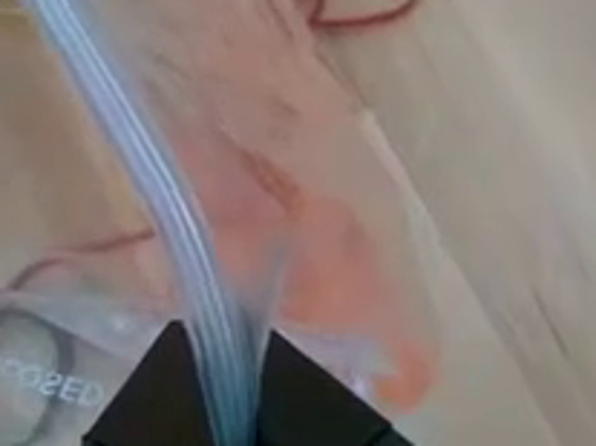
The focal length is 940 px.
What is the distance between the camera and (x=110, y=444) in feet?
0.23

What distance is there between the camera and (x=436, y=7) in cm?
30.2

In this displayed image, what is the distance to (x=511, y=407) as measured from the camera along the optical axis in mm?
281

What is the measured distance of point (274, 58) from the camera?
30.3 cm

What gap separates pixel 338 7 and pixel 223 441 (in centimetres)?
24.3

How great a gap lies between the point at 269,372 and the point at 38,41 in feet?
0.86

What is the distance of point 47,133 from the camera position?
1.038ft

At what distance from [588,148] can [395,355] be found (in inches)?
3.20

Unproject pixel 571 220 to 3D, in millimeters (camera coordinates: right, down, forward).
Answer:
(76, -1, 286)

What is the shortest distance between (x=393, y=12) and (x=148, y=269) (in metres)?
0.11

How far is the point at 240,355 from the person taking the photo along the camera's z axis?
0.289 ft

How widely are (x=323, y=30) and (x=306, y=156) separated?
0.04m

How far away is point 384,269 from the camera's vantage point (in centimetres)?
29.2

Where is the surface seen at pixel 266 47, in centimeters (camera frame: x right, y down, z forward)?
(-1.1, -5.7, 30.4)

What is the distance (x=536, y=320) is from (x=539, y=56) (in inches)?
3.08

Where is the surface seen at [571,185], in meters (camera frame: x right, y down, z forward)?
(0.076, -0.011, 0.288)

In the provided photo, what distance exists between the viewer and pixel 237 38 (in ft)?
0.99

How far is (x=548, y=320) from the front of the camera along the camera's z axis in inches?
11.14
